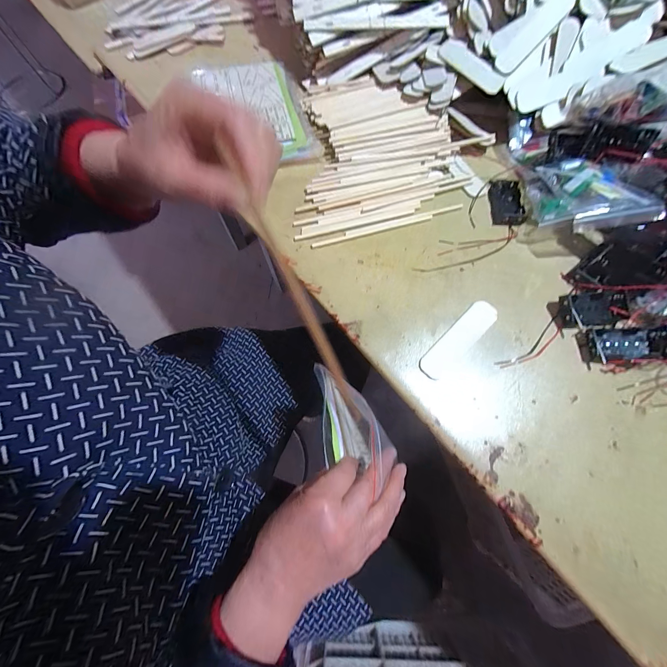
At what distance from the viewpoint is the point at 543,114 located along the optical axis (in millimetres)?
358

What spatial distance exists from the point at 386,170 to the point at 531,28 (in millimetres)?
241

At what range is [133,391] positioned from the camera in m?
0.193

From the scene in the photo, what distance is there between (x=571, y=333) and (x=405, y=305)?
169 millimetres

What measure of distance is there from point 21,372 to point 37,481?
58 mm

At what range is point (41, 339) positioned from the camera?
6.55 inches

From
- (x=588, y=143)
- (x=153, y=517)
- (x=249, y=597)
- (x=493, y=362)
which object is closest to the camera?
(x=153, y=517)

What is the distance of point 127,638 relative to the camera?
15.4cm

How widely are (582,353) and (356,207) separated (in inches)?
11.40

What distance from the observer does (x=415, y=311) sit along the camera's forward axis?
311 mm

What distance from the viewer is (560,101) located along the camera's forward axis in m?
0.352

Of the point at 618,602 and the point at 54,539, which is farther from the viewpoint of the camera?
the point at 618,602

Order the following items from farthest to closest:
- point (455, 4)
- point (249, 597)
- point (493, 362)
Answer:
point (455, 4)
point (493, 362)
point (249, 597)

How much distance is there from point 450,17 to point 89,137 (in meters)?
0.478

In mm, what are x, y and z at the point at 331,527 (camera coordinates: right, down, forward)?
(-2, 147, 220)

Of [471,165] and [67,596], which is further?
[471,165]

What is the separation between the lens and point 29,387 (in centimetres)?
15.6

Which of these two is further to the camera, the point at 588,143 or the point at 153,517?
the point at 588,143

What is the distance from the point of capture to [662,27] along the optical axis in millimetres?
355

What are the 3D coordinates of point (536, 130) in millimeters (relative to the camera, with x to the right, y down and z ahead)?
(258, -257, 367)

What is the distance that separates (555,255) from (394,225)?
18.8 cm

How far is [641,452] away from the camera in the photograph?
25.7cm

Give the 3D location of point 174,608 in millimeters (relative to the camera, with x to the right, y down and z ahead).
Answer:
(-101, 174, 183)
